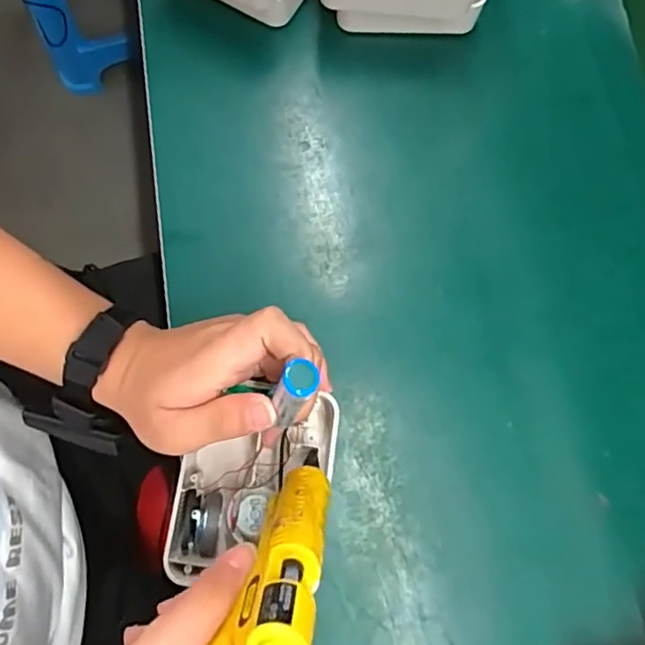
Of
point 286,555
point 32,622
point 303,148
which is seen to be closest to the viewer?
point 286,555

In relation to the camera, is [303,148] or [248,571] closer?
[248,571]

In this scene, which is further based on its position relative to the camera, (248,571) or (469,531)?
(469,531)

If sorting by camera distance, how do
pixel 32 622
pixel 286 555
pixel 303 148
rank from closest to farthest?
1. pixel 286 555
2. pixel 32 622
3. pixel 303 148

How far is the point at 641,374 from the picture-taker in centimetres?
47.3

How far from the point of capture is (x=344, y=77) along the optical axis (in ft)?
1.628

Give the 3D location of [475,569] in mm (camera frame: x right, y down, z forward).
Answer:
(106, 166, 446)

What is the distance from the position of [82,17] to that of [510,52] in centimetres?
121.2

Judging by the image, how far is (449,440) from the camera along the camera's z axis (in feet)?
1.503

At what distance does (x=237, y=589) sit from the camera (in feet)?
1.112

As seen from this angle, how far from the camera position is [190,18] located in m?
0.488

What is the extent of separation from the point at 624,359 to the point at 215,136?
378 mm

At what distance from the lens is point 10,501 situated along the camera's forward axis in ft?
1.346

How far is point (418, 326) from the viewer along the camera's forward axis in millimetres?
474

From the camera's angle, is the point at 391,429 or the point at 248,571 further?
the point at 391,429

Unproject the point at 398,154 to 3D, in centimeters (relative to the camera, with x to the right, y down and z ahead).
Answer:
(6.6, -14.8, 48.8)

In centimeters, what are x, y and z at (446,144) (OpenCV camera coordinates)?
(10.7, -15.8, 49.0)

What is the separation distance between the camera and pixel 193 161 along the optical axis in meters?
0.484

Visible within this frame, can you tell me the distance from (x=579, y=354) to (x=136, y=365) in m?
0.336

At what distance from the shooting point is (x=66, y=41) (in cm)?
106.9

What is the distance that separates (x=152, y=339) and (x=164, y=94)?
0.786 feet

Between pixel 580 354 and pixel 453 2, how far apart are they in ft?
0.978

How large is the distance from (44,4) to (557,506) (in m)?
1.076
